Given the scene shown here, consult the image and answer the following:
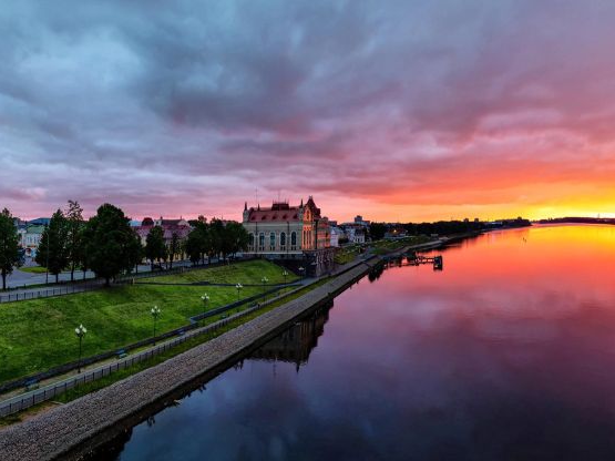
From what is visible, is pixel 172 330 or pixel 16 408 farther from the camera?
pixel 172 330

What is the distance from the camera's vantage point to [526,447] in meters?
35.2

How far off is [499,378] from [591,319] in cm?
3339

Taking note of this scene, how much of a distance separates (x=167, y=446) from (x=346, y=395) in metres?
15.8

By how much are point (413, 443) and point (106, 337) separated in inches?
1068

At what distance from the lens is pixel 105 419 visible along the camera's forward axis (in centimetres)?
3599

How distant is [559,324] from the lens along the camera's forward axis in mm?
73232

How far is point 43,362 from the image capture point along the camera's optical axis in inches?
1627

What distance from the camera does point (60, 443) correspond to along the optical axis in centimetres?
3176

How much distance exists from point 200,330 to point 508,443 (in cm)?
2919

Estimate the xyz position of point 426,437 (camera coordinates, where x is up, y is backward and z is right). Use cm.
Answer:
(-1304, -3740, 747)

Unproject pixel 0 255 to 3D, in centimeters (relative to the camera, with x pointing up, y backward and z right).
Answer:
(-264, -6255, -3227)

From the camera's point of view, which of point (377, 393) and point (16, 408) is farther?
point (377, 393)

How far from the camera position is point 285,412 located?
138 ft

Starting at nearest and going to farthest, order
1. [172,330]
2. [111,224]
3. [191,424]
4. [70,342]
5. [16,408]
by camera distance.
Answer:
[16,408] < [191,424] < [70,342] < [172,330] < [111,224]

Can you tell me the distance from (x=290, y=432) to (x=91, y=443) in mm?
12188

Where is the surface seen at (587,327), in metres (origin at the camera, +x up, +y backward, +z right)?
(-11.67, -71.16, 33.66)

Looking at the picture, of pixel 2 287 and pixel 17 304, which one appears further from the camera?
pixel 2 287

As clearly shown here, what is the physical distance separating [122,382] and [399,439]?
18.3 metres

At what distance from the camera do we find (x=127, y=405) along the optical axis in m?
38.4

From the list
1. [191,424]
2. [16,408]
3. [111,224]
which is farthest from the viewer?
[111,224]

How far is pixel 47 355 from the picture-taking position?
42.8 meters

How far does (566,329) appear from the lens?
69797 mm
